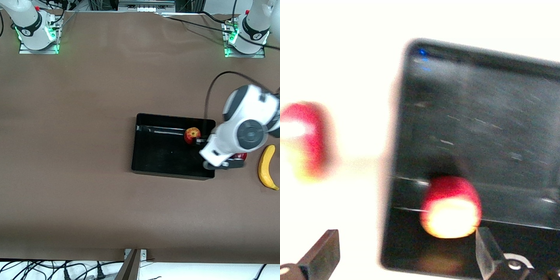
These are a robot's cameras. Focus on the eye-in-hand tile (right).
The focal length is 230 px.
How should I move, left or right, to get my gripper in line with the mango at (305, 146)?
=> left
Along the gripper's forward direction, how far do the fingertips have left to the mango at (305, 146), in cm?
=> 9.7 cm
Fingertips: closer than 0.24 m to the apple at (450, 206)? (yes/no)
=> yes
